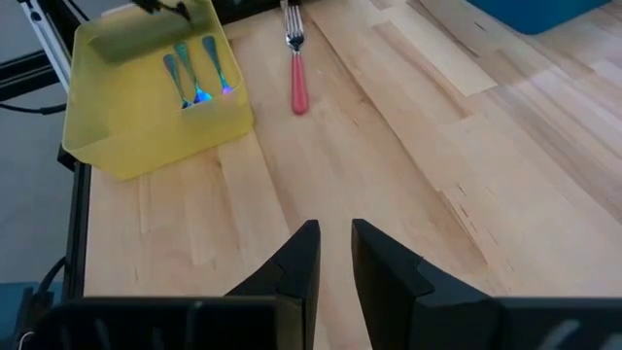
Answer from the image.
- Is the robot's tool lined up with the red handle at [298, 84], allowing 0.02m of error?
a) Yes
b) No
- b
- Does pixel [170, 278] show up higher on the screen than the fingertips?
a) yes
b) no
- b
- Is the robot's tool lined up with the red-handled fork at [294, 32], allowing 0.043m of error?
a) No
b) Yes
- a
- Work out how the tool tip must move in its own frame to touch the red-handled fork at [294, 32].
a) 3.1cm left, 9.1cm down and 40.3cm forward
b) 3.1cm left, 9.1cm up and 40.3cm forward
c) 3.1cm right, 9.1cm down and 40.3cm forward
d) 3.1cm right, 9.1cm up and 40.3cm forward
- b
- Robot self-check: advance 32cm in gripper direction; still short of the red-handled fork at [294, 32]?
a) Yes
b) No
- a
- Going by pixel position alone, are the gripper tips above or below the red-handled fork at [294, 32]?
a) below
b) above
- a
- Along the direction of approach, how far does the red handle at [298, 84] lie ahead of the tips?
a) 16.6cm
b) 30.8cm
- b
